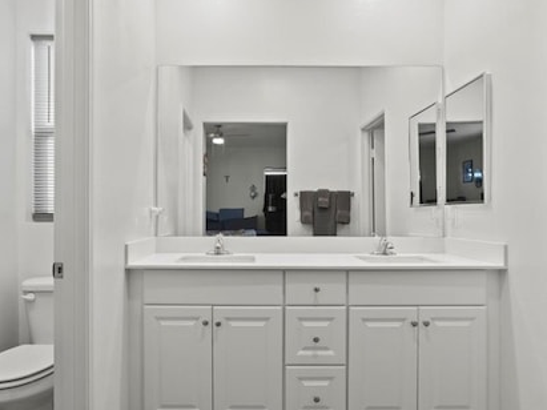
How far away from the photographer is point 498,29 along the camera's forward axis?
8.30ft

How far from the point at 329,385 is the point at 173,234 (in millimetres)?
1270

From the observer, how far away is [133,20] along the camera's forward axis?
8.15ft

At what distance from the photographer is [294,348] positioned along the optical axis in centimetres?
238

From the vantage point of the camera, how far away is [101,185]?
1.88 m

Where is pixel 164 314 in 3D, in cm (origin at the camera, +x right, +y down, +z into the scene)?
(-52, 52, 235)

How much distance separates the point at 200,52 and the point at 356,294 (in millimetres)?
1730

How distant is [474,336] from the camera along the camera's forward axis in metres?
2.44

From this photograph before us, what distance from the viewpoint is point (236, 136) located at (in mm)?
3082

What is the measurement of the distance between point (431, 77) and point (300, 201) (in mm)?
1075

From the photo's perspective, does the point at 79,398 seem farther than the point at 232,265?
No

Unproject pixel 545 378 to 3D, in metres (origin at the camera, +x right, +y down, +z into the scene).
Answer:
(1.08, 0.70, 2.08)

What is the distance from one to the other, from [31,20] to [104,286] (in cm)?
177

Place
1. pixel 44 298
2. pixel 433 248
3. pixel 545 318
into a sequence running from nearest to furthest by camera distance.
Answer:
pixel 545 318 < pixel 44 298 < pixel 433 248

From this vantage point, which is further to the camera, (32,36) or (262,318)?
(32,36)

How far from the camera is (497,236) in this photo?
8.25 ft

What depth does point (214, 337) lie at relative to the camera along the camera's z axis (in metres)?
2.36

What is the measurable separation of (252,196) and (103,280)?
1.35m

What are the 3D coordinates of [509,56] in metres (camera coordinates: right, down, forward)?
(1.05, -0.66, 2.43)

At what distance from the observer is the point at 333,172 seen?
311 cm

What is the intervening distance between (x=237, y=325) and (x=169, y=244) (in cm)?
83

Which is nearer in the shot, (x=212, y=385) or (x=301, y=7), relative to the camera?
(x=212, y=385)

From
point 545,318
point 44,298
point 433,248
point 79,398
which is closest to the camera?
point 79,398
